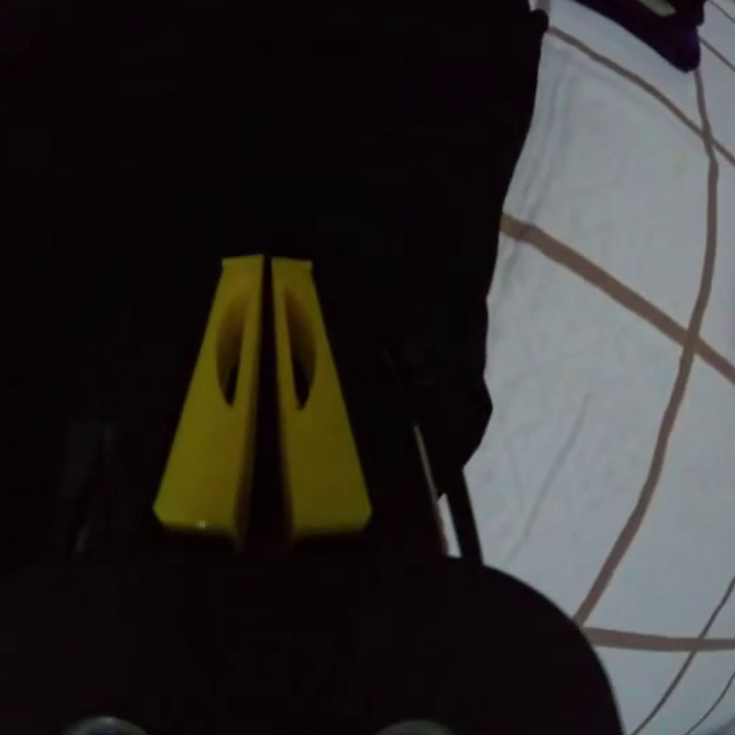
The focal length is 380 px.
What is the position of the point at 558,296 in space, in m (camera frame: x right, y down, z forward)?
(0.093, -0.031, 0.175)

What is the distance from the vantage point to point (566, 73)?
0.185 metres

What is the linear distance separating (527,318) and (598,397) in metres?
0.054

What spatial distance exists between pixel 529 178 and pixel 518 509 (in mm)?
159

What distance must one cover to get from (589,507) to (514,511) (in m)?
0.044

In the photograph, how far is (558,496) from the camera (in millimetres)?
171

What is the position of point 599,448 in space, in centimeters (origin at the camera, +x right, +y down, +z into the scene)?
(11.5, 4.1, 17.5)

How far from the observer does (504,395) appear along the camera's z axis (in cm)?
16.9

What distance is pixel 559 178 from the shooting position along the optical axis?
17.9cm

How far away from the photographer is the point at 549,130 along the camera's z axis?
0.180 meters

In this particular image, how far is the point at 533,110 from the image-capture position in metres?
0.185

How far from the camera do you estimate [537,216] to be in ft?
0.577

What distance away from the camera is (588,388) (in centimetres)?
17.5

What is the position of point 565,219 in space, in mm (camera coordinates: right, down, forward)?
(104, -70, 178)

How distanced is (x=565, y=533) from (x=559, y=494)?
0.068 feet

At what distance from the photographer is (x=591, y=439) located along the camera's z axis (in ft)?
0.572
